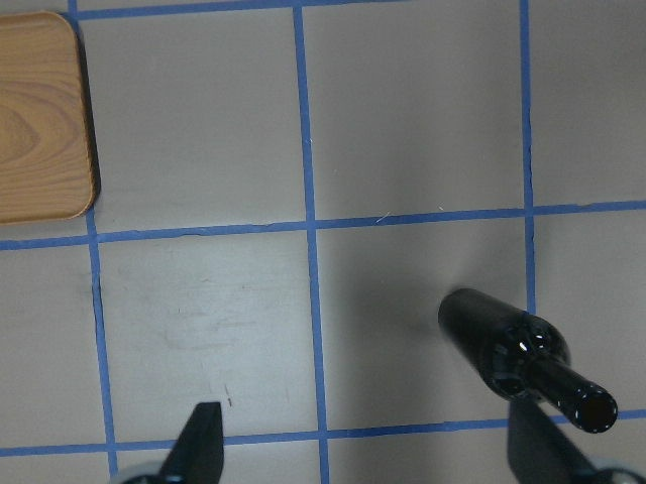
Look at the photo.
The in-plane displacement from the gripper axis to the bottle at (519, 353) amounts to 13 cm to the right and 4 cm down.
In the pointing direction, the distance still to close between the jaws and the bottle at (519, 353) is 18 cm.
